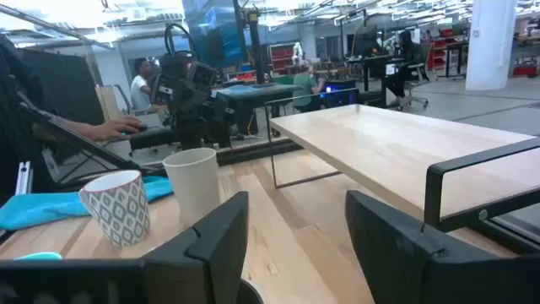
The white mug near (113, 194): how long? Maybe 124 mm.
